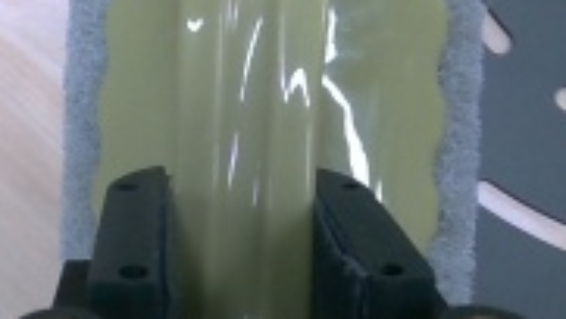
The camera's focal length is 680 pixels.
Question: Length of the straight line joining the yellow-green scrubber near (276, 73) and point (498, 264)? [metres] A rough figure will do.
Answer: 0.16 metres.

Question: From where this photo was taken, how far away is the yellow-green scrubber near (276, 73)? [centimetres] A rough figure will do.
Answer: 9 centimetres.

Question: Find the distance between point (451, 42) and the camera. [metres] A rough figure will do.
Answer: 0.12 metres.

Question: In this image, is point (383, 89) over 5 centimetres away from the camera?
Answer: Yes.

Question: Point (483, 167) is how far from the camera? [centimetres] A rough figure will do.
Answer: 23 centimetres.

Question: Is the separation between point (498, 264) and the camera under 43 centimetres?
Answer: Yes.

